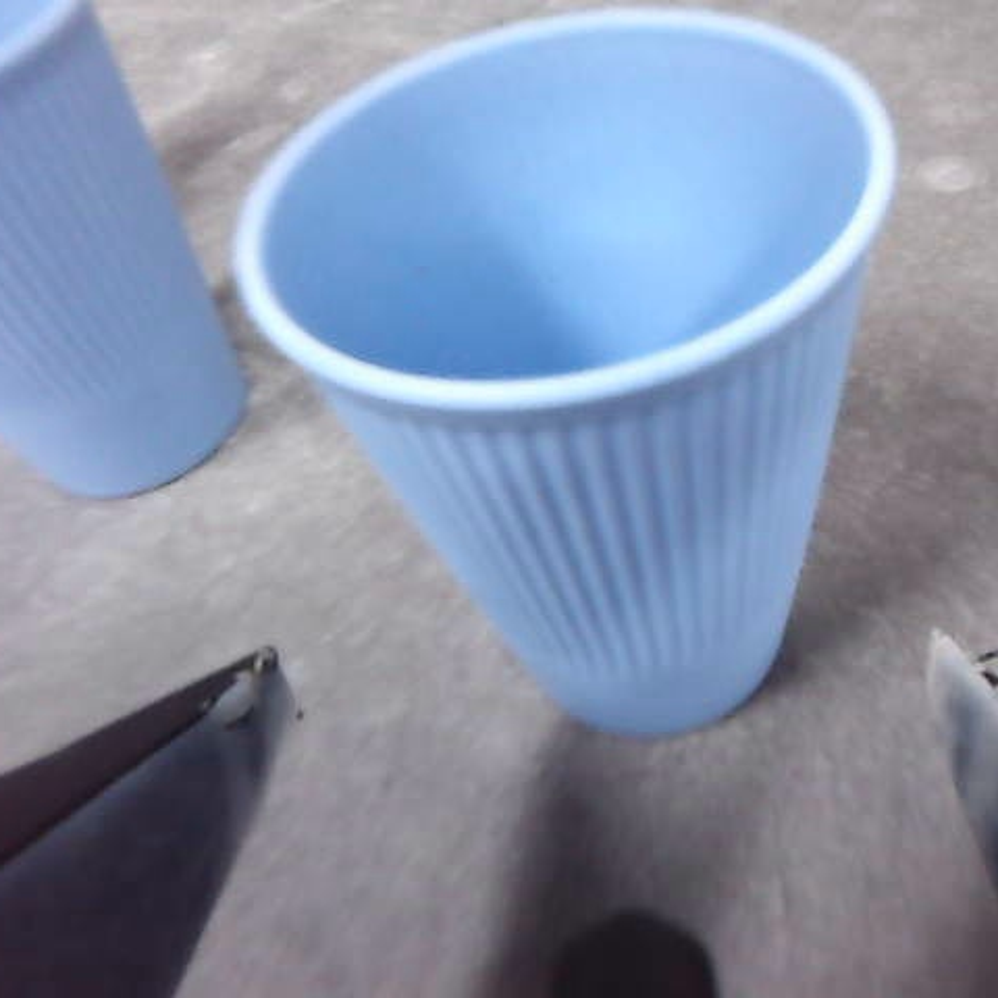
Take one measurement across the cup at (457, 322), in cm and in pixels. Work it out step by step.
Physical size ≈ 7.8 cm
Edge pixels: (235, 268), (837, 414)
Size in the image = √((837 - 235)² + (414 - 268)²) = 619 px
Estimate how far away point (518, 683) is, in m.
0.195
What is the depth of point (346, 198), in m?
0.134
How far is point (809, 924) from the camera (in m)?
0.158
